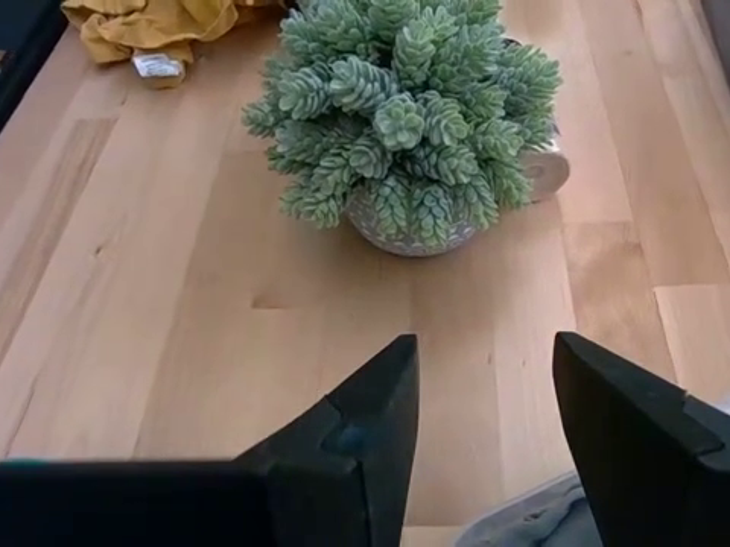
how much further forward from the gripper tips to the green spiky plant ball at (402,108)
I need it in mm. 106
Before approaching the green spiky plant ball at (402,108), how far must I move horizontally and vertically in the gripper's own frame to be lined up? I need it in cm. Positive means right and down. -2.4, -4.8
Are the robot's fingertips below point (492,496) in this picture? no
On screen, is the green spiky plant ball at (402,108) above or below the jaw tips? above
